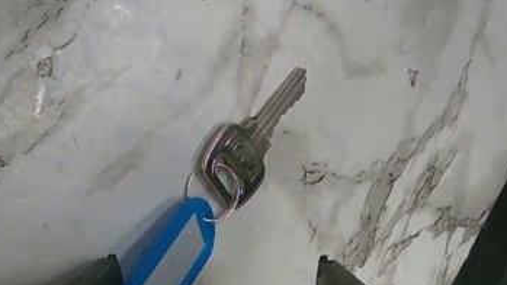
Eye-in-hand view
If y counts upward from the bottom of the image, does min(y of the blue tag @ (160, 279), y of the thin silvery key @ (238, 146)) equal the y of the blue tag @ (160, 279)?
yes
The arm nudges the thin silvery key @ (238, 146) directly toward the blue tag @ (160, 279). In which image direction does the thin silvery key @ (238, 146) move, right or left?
left
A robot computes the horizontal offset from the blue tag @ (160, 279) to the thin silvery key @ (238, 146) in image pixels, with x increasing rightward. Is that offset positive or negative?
positive
